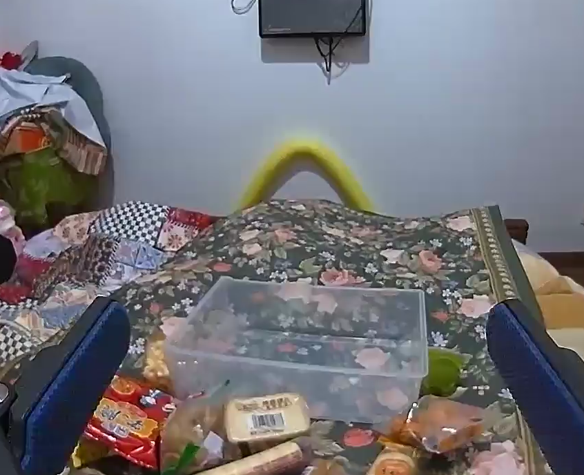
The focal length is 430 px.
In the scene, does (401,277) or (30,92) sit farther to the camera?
(30,92)

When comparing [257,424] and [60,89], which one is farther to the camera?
[60,89]

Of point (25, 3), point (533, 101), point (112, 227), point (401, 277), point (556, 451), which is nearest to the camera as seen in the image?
point (556, 451)

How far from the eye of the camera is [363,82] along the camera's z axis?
1518mm

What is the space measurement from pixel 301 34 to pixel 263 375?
1347mm

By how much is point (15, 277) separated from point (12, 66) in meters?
1.275

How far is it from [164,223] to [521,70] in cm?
139.4

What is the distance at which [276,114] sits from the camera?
1.628 m

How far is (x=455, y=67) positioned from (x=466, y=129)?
0.247 metres

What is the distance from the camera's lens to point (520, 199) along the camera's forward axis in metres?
1.597

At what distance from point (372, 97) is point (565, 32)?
0.850 metres

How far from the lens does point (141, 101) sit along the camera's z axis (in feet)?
5.572

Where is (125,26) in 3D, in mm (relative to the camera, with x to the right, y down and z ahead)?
(-733, -888, 1577)

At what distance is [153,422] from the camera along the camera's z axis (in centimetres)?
35.8

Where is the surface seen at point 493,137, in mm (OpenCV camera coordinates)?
(796, -377, 1512)

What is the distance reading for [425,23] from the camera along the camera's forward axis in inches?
54.38

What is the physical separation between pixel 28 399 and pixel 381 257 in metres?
0.673

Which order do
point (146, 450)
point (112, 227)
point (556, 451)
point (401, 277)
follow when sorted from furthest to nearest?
point (112, 227) > point (401, 277) > point (146, 450) > point (556, 451)

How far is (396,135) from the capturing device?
62.24 inches

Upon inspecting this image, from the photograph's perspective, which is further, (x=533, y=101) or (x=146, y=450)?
(x=533, y=101)

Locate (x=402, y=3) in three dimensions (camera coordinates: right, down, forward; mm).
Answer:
(407, -853, 1365)

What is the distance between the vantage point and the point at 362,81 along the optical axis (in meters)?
1.517

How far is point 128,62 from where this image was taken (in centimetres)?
163.8
